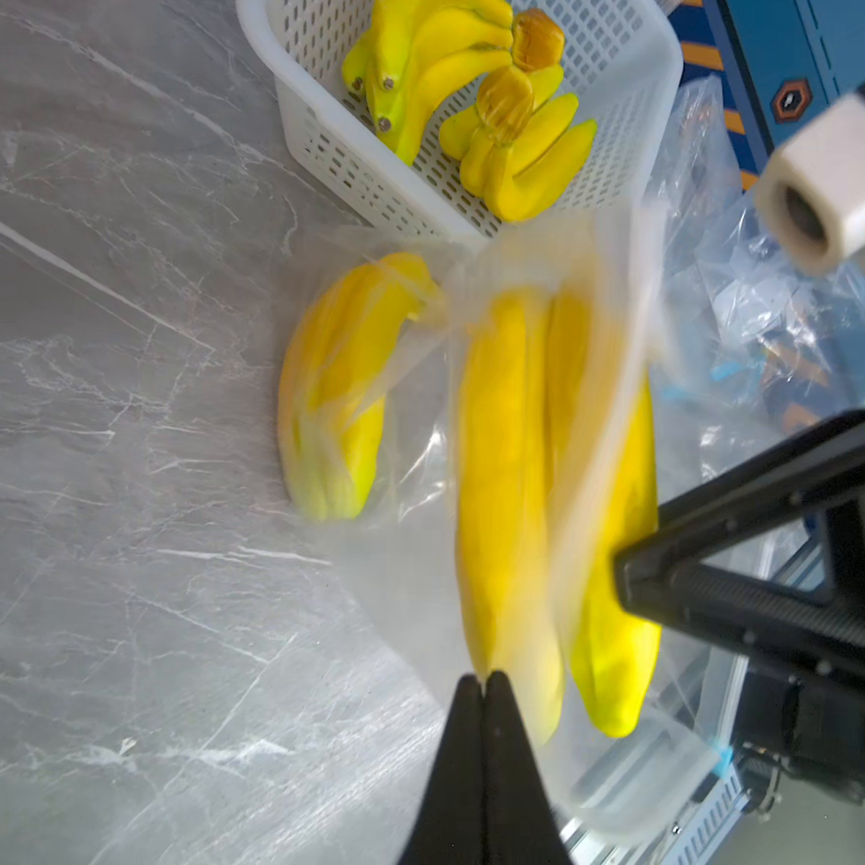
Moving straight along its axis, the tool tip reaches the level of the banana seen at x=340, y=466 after 165 millimetres.
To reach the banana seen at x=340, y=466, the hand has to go left.
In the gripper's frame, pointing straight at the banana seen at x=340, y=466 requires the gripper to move down.
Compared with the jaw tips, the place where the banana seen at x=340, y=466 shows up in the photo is higher.
